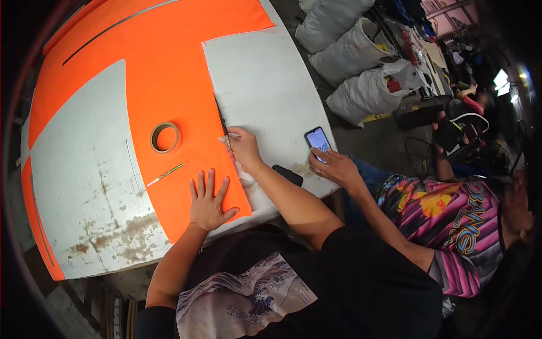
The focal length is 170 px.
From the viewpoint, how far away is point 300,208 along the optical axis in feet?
1.180

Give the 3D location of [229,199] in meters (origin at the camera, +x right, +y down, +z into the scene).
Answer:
(-0.126, 0.075, 0.487)

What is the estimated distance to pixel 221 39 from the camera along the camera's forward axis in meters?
0.449

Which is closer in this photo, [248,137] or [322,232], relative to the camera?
[322,232]

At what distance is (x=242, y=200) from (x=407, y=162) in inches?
88.95

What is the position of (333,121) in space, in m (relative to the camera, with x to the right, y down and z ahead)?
(0.556, -0.472, 1.496)

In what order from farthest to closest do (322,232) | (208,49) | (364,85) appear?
(364,85) → (208,49) → (322,232)

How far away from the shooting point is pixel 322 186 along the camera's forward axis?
0.564m

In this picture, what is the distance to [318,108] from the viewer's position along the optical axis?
54.6 cm

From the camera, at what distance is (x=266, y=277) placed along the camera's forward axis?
21.7 cm

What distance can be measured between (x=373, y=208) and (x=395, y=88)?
111.2 cm

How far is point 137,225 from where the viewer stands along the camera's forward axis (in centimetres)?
39.2

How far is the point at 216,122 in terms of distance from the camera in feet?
1.521

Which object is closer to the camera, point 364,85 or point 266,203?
point 266,203

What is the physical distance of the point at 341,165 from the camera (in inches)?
17.54

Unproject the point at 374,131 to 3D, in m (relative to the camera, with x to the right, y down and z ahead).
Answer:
(1.064, -0.434, 1.584)

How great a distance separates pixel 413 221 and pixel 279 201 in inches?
15.95

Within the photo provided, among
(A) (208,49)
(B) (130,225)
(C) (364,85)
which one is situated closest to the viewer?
(B) (130,225)

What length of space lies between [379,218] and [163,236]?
61.3 cm

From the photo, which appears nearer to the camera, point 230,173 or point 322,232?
point 322,232

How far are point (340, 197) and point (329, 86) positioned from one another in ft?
4.061

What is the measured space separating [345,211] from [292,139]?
0.332m

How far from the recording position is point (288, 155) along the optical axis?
530 mm
